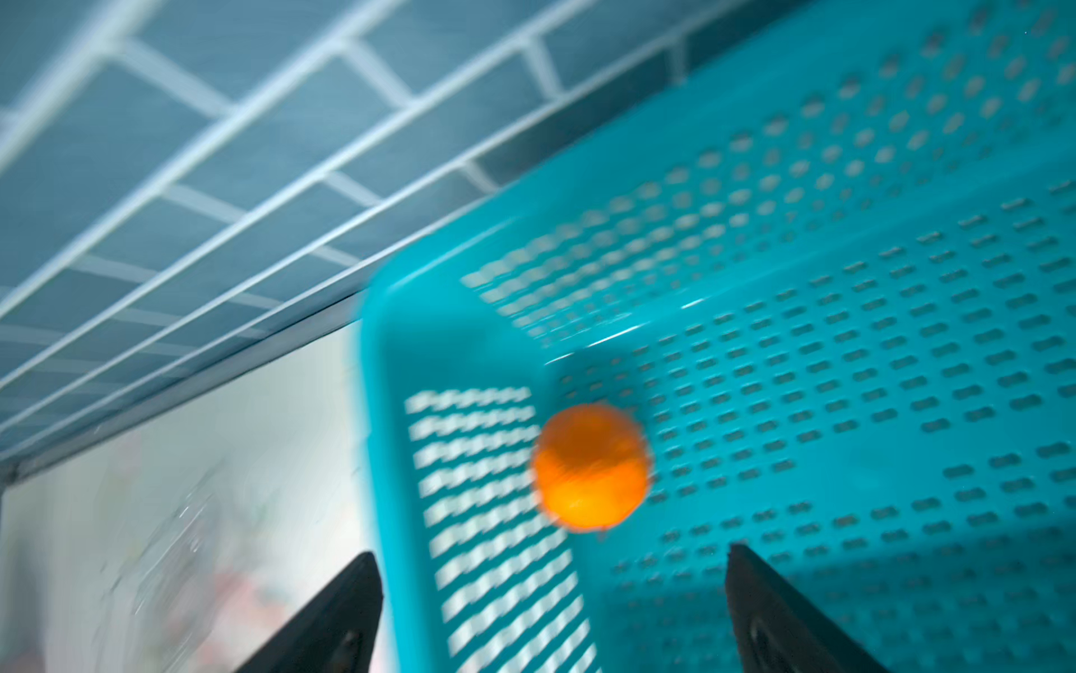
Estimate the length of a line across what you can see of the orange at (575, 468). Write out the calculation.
Physical span ≈ 5.3 cm
Endpoints: (534, 472), (651, 461)
Apparent span = √((651 − 534)² + (472 − 461)²) = 118 px
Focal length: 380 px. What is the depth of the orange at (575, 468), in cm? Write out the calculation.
Depth = focal length × physical span ÷ apparent span = 380 × 5.3 ÷ 118 = 17.1 cm
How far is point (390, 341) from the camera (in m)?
0.164
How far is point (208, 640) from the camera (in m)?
0.328
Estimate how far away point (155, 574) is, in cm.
36.9
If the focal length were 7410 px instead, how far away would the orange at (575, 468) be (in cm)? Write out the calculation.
Depth = focal length × physical span ÷ apparent span = 7410 × 5.3 ÷ 118 = 332.8 cm
